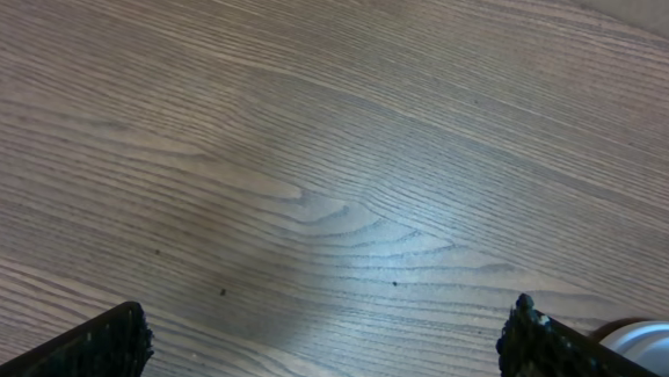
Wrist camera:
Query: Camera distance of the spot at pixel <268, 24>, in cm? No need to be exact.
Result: Approximately 32 centimetres
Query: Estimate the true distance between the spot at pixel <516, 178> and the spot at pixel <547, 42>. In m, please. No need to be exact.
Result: Approximately 0.13 metres
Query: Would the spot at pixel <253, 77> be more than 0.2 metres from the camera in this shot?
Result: Yes
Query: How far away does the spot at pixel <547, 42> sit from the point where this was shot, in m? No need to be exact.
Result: Approximately 0.35 metres
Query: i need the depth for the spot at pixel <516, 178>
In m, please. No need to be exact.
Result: Approximately 0.33 metres
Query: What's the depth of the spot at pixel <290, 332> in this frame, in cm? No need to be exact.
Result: Approximately 29 centimetres
